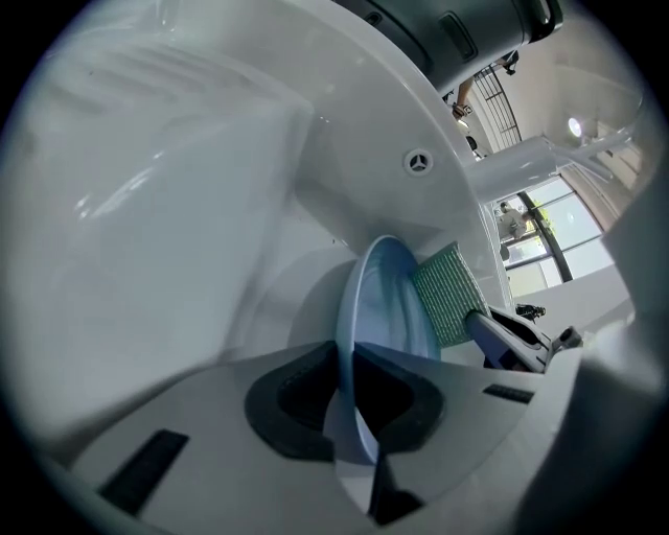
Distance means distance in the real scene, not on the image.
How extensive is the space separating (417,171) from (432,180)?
1.9cm

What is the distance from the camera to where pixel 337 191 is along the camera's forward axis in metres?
0.15

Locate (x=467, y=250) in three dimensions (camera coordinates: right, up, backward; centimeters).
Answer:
(19.5, 2.5, -19.8)

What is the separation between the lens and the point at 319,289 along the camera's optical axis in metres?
0.16

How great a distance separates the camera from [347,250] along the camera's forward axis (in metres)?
0.19

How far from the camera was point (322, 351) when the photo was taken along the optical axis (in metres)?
0.09

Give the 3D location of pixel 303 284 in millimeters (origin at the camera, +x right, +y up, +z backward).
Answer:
(-33, -17, -146)

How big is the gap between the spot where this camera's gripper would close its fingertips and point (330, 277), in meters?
0.07

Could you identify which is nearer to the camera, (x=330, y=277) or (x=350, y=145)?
(x=350, y=145)

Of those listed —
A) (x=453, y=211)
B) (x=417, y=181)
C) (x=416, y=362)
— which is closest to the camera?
(x=416, y=362)

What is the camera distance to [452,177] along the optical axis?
0.408 feet

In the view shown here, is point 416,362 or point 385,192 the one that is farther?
point 385,192

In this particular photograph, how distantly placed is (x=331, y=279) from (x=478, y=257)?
0.24 m

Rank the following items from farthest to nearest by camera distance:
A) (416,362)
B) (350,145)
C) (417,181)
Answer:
(417,181)
(350,145)
(416,362)

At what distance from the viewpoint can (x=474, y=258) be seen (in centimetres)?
20.8

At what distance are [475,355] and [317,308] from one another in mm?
279

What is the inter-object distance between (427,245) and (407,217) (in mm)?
59

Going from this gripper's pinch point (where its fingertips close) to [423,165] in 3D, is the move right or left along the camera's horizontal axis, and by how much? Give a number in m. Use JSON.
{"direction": "right", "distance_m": 0.071}

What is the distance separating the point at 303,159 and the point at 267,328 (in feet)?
0.48

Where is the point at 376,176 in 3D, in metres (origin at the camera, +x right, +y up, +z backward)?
(0.037, 0.086, -0.136)

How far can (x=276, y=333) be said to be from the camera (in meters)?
0.12

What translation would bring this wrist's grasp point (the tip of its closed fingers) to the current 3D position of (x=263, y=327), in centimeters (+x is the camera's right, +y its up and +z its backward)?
(-6.7, 0.5, -0.4)

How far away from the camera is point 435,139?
3.96 inches

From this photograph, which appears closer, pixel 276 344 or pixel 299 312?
pixel 276 344

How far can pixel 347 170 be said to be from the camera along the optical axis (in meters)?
0.13

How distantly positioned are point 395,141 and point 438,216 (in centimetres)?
10.1

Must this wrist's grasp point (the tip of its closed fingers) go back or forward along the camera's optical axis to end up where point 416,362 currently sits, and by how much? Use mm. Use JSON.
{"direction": "back", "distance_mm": 39}
